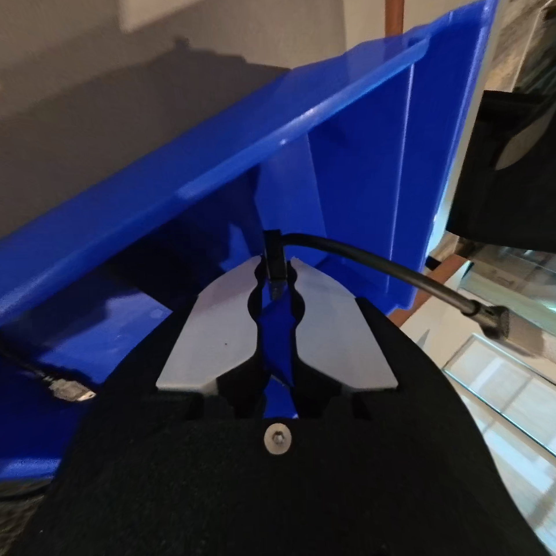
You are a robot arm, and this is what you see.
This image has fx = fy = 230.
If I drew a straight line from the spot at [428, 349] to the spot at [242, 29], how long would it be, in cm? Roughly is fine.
413

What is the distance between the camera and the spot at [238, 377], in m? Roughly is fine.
0.07

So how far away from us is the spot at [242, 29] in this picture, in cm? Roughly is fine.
13

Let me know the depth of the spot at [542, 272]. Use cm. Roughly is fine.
278

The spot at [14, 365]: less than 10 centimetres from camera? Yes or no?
no

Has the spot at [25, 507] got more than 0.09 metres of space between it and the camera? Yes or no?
yes

